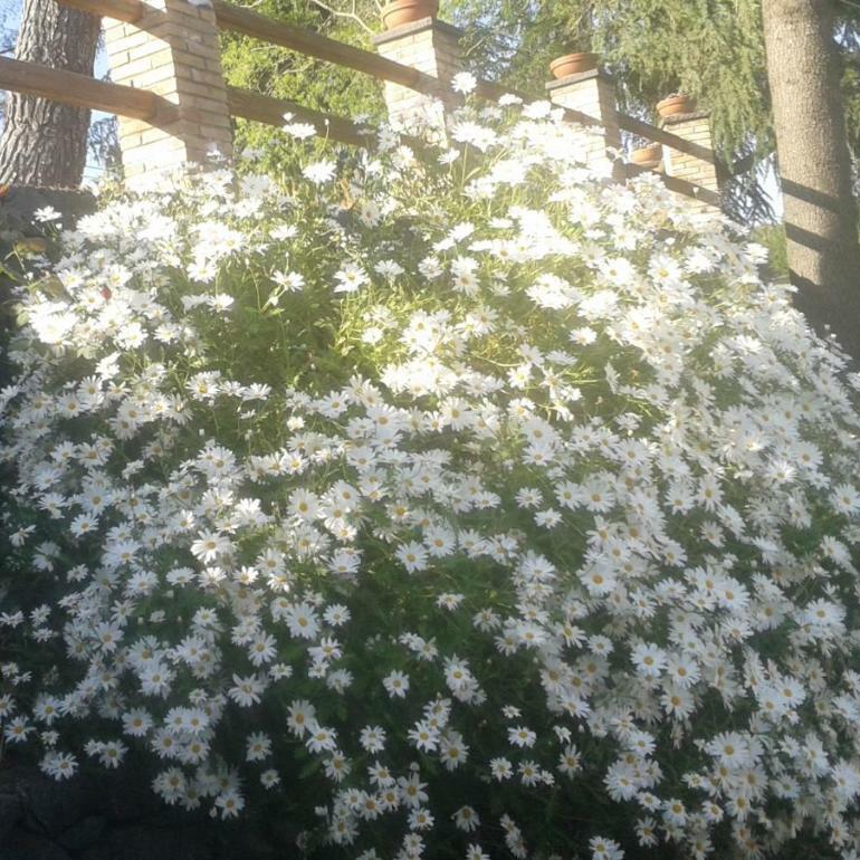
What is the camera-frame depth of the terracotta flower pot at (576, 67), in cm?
996.9
